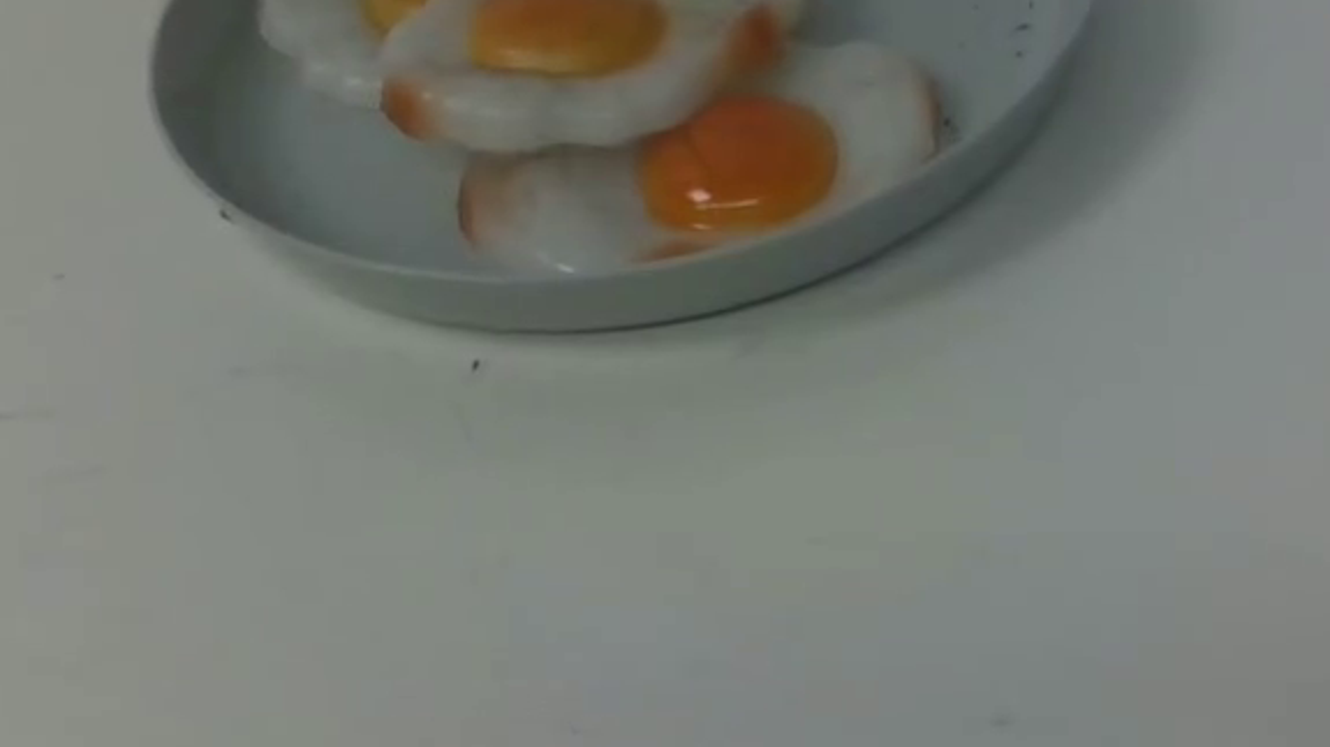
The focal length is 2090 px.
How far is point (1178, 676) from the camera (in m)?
0.298
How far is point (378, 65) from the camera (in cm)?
41.9
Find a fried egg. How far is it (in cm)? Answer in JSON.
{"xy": [817, 132], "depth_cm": 38.3}
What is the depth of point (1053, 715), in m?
0.296
